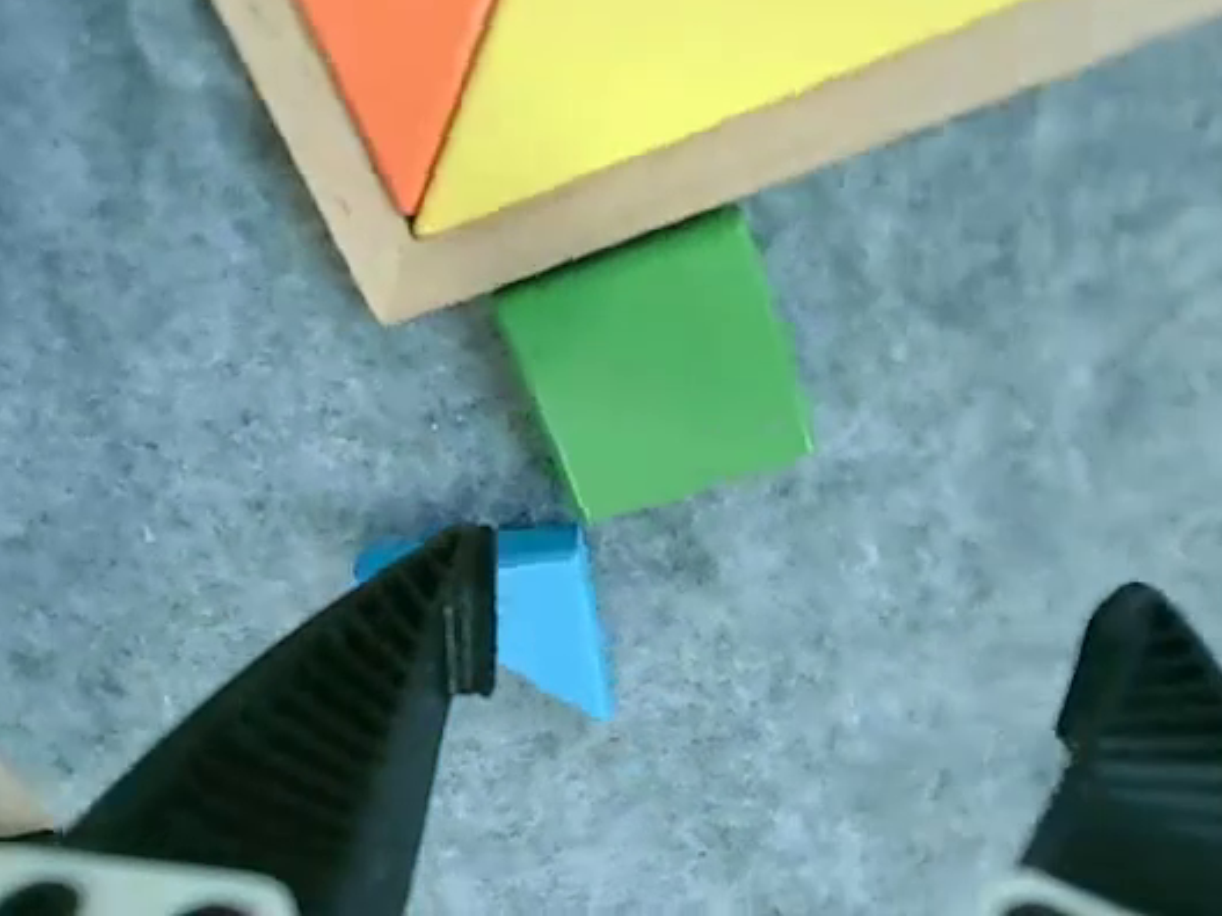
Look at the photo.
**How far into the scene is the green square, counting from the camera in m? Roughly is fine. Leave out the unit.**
0.14

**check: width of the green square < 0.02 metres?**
nope

